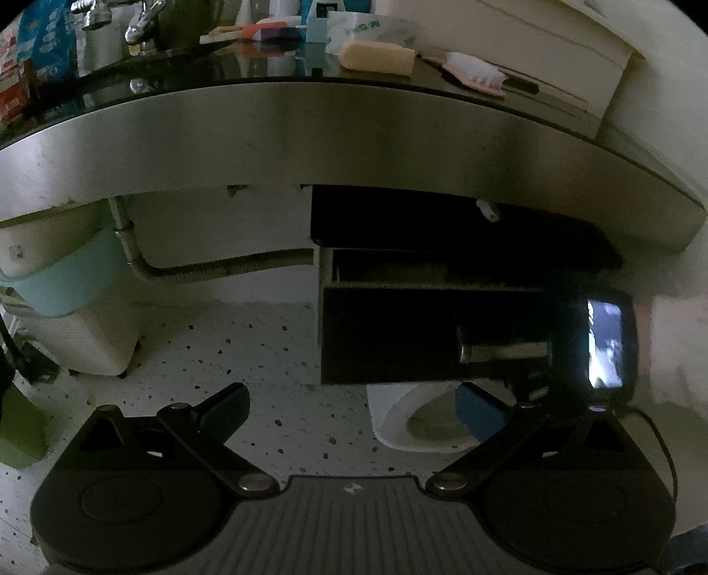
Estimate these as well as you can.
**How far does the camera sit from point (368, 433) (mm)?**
769 millimetres

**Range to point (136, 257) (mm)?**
510 millimetres

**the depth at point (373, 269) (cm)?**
35.6 centimetres

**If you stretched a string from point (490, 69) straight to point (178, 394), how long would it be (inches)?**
36.3 inches

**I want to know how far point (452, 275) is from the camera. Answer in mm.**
359 millimetres

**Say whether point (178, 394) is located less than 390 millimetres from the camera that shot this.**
No

